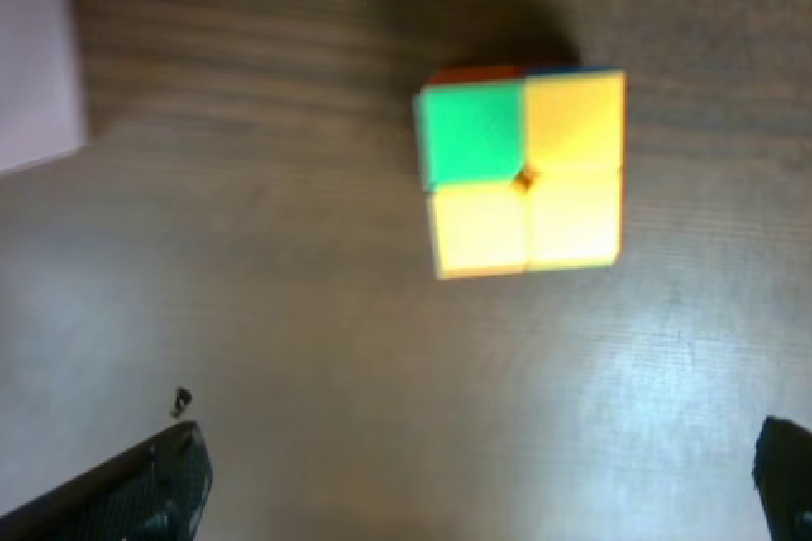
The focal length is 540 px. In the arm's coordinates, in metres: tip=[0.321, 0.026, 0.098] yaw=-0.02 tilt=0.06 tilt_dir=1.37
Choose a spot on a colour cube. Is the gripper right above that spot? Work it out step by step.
Colour cube: pixel (518, 126)
Going straight down, the gripper lands at: (466, 241)
Error right in the image: about 0.013 m
Error up in the image: about 0.048 m
Image right, in the arm's axes = (cos(yaw), sin(yaw)) = (cos(-0.02), sin(-0.02)) = (1.000, -0.020)
Image up, in the arm's axes = (-sin(yaw), cos(yaw)) = (0.020, 1.000)
Move = error right * image right + error up * image up = 0.013 * (1.000, -0.020) + 0.048 * (0.020, 1.000) = (0.014, 0.048) m
Target = tip + move = (0.321, 0.026) + (0.014, 0.048) = (0.335, 0.074) m
Distance to move = sqrt(0.014^2 + 0.048^2) = 0.050 m
Lined up (within 0.02 m)? 0.050 >= 0.02, so no
